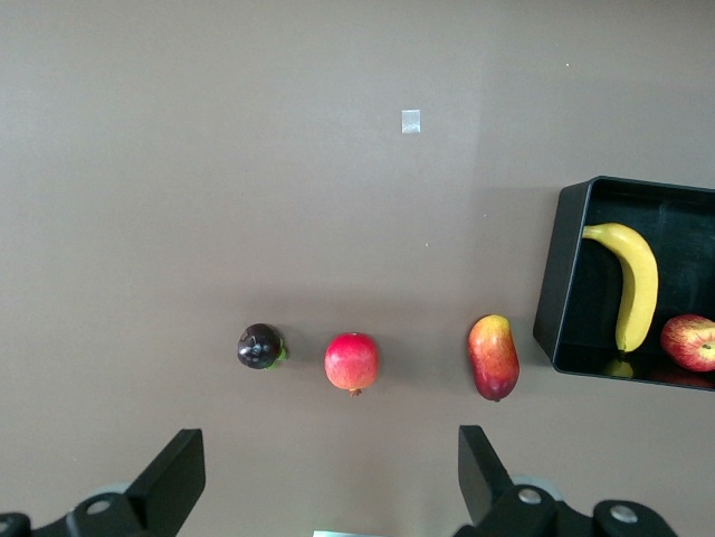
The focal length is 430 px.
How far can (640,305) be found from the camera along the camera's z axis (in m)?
0.580

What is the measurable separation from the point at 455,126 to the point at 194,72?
1.168ft

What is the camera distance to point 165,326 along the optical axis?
2.108 feet

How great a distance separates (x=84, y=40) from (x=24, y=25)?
0.079m

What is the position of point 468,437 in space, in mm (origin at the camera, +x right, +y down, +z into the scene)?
(35, 53, 138)

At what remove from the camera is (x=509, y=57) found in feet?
1.834

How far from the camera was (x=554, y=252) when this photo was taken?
585mm

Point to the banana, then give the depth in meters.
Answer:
(635, 284), 0.580 meters

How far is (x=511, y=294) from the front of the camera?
0.619m

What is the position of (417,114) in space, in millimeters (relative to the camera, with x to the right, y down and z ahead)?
(75, -211, 576)

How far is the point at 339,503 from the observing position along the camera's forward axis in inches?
27.11

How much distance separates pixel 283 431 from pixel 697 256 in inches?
25.70

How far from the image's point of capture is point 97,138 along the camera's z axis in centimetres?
59.6

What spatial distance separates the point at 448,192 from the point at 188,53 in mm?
395

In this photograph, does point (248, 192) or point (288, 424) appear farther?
point (288, 424)

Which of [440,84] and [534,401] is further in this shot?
[534,401]

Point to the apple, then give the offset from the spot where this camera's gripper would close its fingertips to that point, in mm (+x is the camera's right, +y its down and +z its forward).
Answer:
(690,342), offset (446, 29, 402)

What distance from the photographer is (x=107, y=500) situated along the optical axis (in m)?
0.105

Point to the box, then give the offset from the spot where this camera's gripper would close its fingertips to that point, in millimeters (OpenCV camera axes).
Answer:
(558, 280), offset (265, -53, 394)

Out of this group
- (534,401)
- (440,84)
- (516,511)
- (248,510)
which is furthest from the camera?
(248,510)
